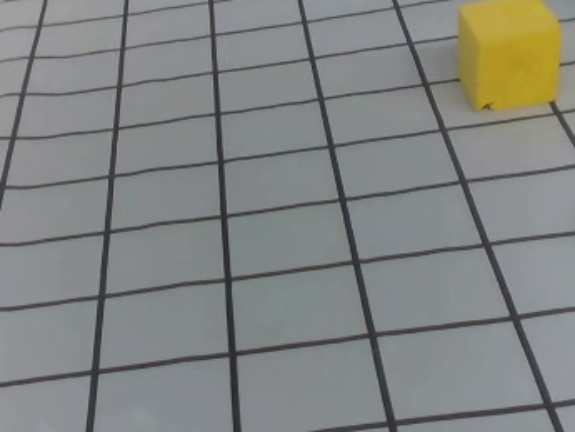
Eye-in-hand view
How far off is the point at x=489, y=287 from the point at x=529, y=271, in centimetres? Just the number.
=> 1.7
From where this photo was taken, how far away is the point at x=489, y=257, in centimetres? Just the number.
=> 38.5
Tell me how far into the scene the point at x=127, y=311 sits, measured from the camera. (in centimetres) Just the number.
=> 38.0
